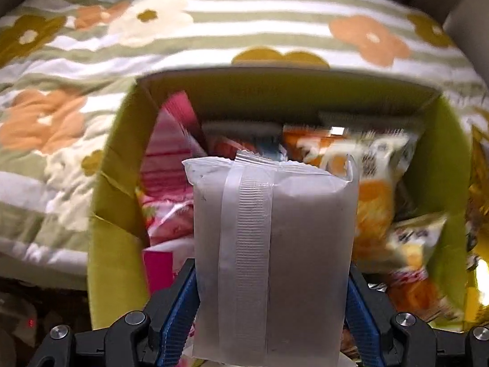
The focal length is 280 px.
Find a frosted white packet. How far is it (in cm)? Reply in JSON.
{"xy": [271, 262], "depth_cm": 9.6}
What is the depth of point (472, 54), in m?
0.851
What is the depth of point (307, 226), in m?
0.097
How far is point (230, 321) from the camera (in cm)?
9.7
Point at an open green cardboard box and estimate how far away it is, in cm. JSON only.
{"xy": [114, 208], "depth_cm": 17.1}
